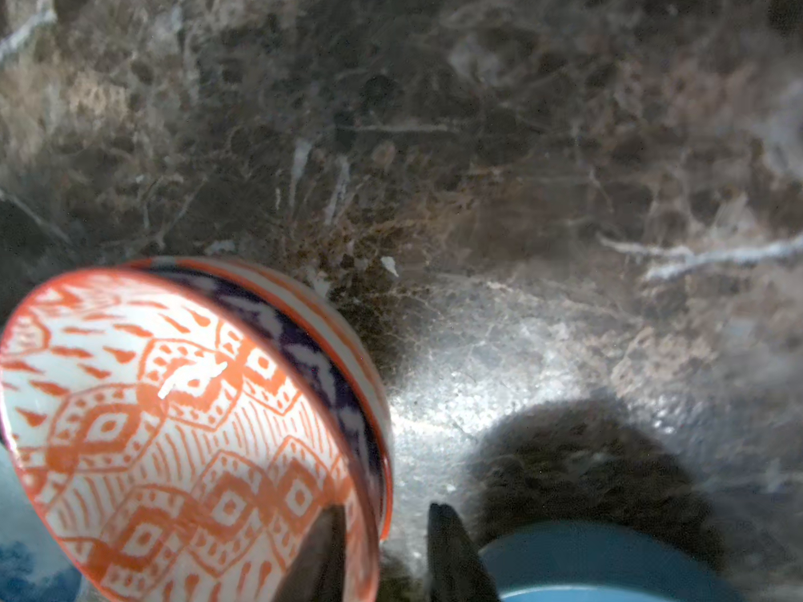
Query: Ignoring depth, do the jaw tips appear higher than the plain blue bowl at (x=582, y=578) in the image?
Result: Yes.
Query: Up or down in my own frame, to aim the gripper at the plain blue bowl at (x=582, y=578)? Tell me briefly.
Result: It's down in the gripper's frame.
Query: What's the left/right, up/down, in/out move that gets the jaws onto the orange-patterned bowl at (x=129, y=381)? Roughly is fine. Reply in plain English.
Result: 0.08 m left, 0.02 m up and 0.03 m forward, relative to the hand.
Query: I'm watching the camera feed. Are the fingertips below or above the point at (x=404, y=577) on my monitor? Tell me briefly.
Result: The fingertips appear above the point at (x=404, y=577) in the camera image.
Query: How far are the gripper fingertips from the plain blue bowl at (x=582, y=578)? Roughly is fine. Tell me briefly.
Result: Distance is 0.07 m.
